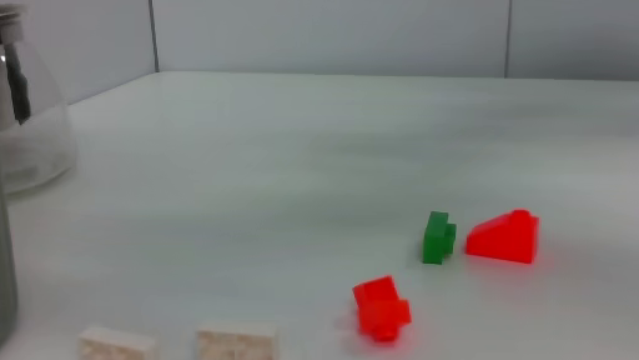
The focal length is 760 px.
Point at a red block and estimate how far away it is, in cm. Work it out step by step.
Location: (508, 236)
Opposite edges: (473, 229), (537, 238)
Apparent size = √((537 − 473)² + (238 − 229)²) = 65 px
True size ≈ 3.0 cm
Depth = focal length × true size ÷ apparent size = 760 × 3.0 ÷ 65 = 35.1 cm
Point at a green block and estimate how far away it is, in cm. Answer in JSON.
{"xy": [439, 234], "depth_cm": 37.0}
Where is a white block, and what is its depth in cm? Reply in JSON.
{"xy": [115, 353], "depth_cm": 29.0}
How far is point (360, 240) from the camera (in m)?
0.406
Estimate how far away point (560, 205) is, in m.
0.439
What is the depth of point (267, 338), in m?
0.289
